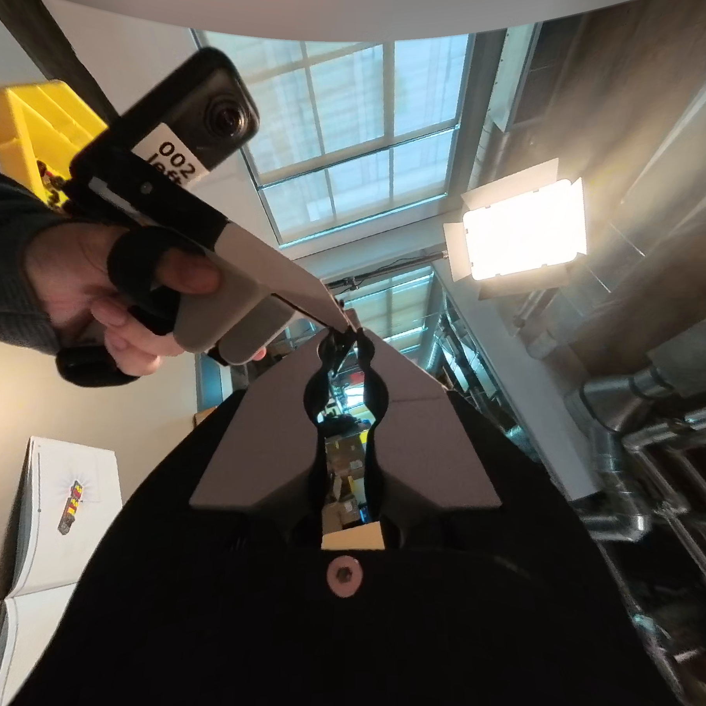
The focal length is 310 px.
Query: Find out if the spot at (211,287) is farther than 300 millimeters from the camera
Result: No.
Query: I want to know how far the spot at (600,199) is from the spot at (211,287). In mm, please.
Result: 3047 millimeters.
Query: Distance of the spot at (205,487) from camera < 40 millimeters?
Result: No.
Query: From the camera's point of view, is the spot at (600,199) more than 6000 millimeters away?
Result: No.
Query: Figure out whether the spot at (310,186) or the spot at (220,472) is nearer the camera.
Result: The spot at (220,472).
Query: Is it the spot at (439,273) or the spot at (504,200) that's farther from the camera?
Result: The spot at (439,273).
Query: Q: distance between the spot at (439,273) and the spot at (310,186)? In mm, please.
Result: 1699 millimeters.
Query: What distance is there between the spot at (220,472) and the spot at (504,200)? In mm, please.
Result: 1053 millimeters.
